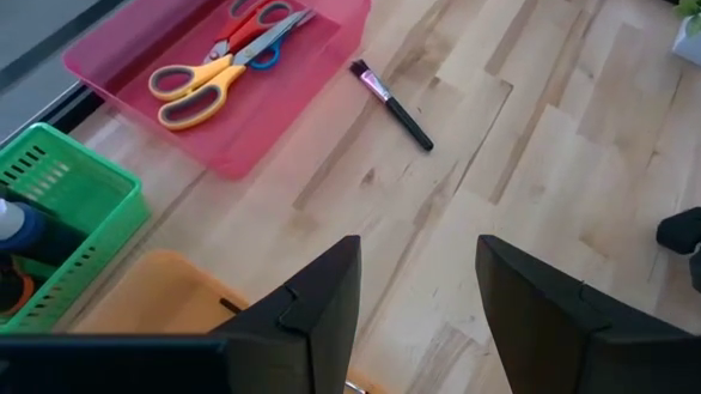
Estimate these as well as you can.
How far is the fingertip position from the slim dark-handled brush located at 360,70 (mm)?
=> 369
